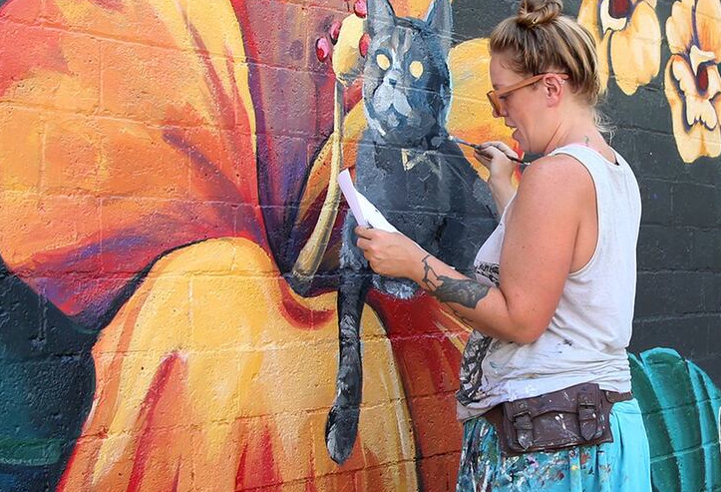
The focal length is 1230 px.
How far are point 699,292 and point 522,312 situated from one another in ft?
6.96

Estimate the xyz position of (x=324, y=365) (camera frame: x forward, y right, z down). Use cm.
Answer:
(288, -8, 28)

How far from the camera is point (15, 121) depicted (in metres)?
2.28

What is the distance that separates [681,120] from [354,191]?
7.05ft

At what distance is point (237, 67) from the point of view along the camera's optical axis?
2.70 meters

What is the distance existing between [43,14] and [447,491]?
1.60 metres

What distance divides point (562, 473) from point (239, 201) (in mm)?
899

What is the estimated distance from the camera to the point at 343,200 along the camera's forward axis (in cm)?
294

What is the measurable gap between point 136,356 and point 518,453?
0.77 meters

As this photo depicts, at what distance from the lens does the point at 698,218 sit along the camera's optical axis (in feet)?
14.3

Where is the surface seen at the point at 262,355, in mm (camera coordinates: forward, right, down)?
(2732, -208, 238)

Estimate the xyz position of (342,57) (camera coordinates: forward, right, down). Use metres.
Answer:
(2.96, -0.04, -0.45)

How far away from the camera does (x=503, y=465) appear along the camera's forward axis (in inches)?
97.1

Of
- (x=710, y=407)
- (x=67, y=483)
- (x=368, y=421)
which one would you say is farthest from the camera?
(x=710, y=407)

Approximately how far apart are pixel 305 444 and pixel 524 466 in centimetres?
58

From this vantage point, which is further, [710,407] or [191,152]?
[710,407]

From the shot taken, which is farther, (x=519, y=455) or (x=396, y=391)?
(x=396, y=391)

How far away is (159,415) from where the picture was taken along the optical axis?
8.26 feet

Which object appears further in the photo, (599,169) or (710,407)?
(710,407)

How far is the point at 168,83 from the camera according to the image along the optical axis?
101 inches

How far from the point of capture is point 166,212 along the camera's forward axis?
2.55 meters

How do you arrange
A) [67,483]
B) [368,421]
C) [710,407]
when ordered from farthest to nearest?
[710,407]
[368,421]
[67,483]

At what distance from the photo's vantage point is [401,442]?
3.08 meters
